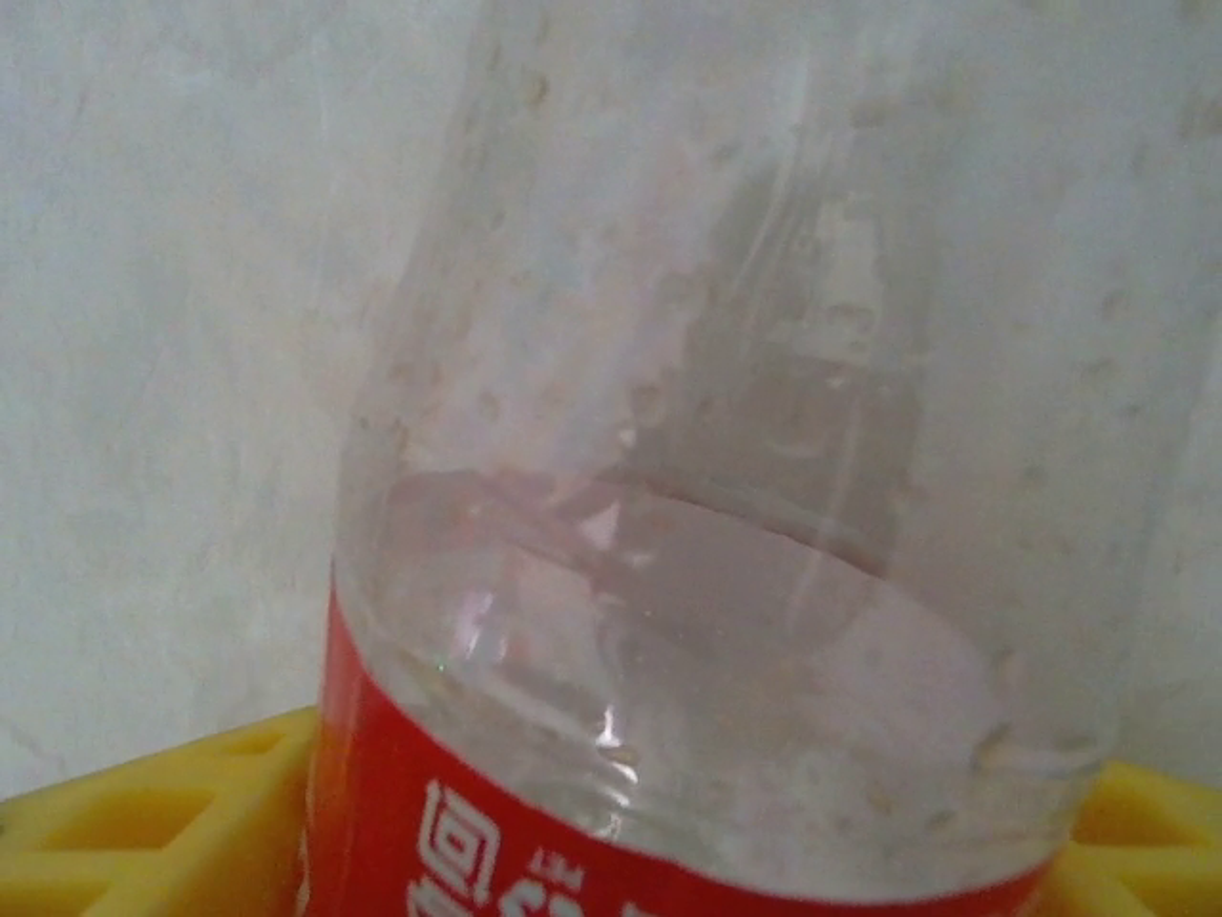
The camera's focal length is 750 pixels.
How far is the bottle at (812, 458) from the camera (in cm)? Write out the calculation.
Physical size ≈ 10.6 cm
Edges: (344, 458), (1177, 458)
Size in the image = 1177 - 344 = 833 px
Depth = focal length · physical size / size in the image = 750 · 10.6 / 833 = 9.5 cm
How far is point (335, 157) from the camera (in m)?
0.11
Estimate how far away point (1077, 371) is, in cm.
8.2
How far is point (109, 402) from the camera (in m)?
0.13
